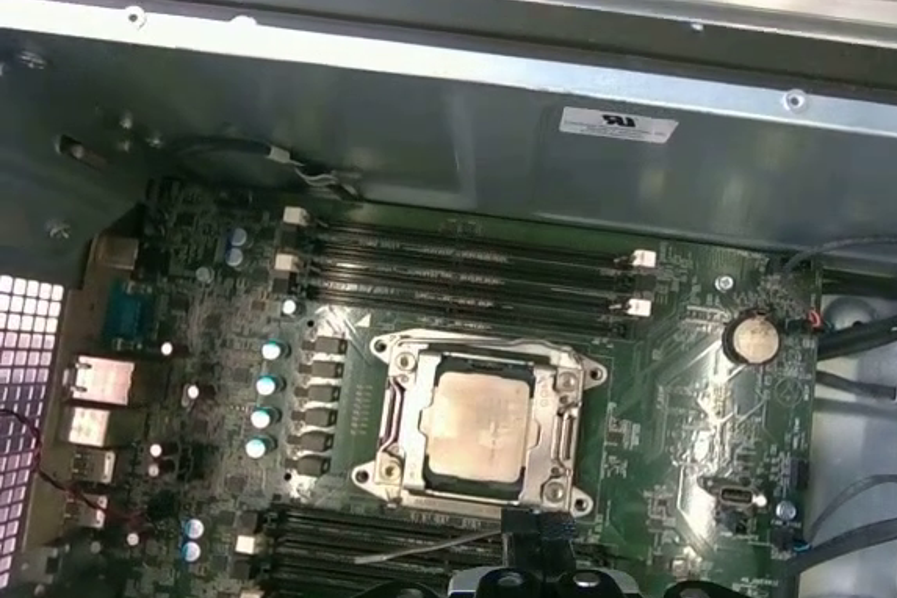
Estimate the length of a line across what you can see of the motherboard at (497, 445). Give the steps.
Physical span ≈ 28.8 cm
Edges: (145, 424), (806, 464)
Span in the image = √((806 - 145)² + (464 - 424)²) = 662 px
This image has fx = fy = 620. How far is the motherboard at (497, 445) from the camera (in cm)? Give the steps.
Distance from the camera = focal length · physical span / span in the image = 620 · 28.8 / 662 = 27.0 cm
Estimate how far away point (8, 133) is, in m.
0.170
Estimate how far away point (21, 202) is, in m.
0.188
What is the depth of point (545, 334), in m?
0.273
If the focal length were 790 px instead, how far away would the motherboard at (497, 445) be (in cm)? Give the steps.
Distance from the camera = focal length · physical span / span in the image = 790 · 28.8 / 662 = 34.4 cm
